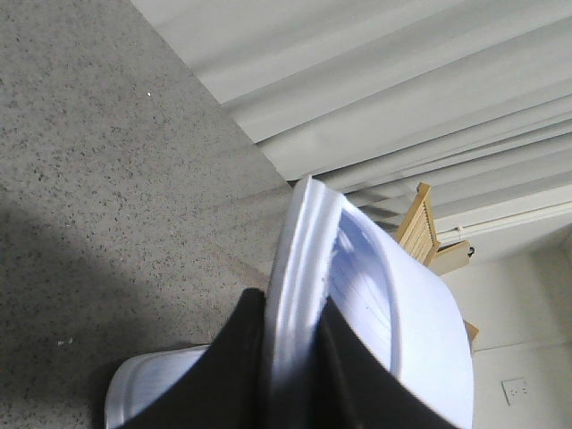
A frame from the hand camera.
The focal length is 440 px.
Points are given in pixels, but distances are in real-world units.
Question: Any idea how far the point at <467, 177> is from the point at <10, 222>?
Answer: 102.3 centimeters.

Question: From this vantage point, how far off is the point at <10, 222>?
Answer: 26.9 centimeters.

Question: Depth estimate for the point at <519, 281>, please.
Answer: 180.1 centimeters.

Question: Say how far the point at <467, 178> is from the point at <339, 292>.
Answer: 103.2 centimeters.

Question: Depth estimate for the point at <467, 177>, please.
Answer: 108.6 centimeters.

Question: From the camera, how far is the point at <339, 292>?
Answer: 15.9 centimeters.

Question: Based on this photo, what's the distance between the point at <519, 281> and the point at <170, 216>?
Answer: 175.2 centimeters.

